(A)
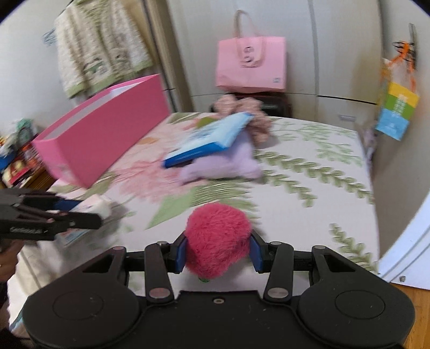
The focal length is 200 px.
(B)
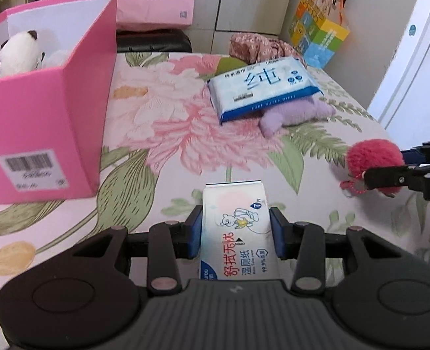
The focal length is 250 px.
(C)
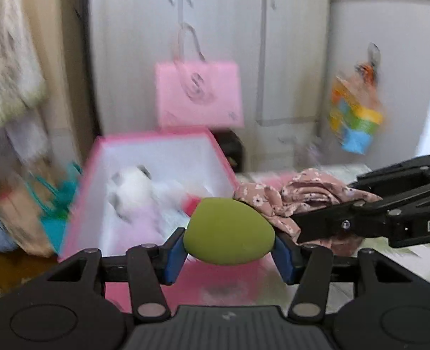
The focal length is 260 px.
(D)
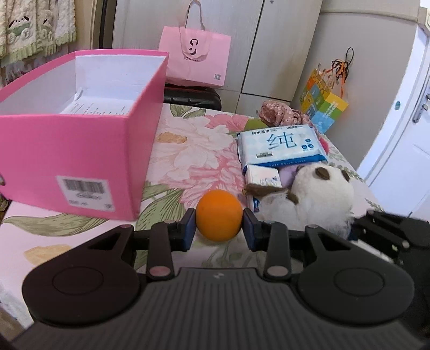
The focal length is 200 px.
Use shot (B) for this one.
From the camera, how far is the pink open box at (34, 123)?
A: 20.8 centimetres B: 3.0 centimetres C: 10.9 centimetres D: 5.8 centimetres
C: 10.9 centimetres
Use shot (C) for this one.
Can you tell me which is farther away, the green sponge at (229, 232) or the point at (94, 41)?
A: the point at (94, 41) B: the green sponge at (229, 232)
A: the point at (94, 41)
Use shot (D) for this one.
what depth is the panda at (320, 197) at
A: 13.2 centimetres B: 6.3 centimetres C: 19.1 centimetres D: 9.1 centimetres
C: 19.1 centimetres
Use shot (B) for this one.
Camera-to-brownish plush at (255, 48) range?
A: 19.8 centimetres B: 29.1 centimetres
B: 29.1 centimetres
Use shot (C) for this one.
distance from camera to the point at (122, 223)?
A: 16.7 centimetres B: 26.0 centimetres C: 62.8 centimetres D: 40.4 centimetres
D: 40.4 centimetres
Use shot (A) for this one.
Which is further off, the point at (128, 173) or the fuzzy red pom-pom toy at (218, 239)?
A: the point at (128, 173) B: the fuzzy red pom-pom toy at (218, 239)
A: the point at (128, 173)
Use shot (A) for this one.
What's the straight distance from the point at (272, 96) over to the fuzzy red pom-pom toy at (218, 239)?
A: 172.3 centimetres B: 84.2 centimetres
B: 84.2 centimetres
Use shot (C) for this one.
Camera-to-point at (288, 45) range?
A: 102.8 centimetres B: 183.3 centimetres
A: 102.8 centimetres
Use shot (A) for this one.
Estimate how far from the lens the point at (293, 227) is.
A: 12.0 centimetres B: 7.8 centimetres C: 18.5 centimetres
C: 18.5 centimetres
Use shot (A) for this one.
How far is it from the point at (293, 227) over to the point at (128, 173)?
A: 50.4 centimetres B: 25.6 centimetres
B: 25.6 centimetres
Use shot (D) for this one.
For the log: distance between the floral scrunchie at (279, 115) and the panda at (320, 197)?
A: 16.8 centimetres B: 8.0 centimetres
A: 16.8 centimetres
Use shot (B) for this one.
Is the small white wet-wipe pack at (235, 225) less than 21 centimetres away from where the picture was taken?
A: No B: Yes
B: Yes
